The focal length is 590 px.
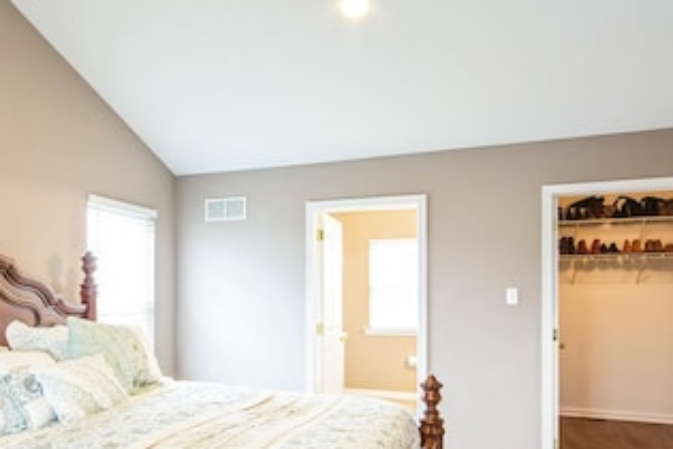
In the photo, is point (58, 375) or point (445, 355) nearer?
point (58, 375)

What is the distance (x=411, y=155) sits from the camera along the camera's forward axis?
4603 mm

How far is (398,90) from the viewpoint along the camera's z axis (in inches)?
154

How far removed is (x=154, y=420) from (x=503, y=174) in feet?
10.2

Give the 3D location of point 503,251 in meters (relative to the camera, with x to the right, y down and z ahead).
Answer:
(1.12, 0.21, 4.41)

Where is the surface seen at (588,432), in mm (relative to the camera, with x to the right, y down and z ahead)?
(2324, 2006, 5946)

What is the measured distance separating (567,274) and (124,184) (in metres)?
4.86

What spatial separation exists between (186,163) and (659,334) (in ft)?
16.7

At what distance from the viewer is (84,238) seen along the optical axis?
3.69 meters

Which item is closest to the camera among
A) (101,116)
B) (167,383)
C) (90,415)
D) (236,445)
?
(236,445)

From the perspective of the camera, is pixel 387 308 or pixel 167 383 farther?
pixel 387 308

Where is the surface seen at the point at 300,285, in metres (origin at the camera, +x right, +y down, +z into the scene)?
(-0.31, 0.49, 4.66)

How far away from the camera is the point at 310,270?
465 centimetres

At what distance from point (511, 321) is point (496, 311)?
0.12 m

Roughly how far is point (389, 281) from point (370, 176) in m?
2.60

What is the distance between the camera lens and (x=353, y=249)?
7.12 metres

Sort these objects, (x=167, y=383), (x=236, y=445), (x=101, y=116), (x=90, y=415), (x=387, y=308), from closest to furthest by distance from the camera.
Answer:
(x=236, y=445)
(x=90, y=415)
(x=167, y=383)
(x=101, y=116)
(x=387, y=308)

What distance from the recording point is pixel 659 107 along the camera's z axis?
4097mm

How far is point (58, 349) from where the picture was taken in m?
2.68

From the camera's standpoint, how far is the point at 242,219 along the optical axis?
4.82 metres

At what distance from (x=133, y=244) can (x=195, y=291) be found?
74cm

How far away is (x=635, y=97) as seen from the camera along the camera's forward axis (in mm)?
3990

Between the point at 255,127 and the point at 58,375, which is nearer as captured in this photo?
the point at 58,375
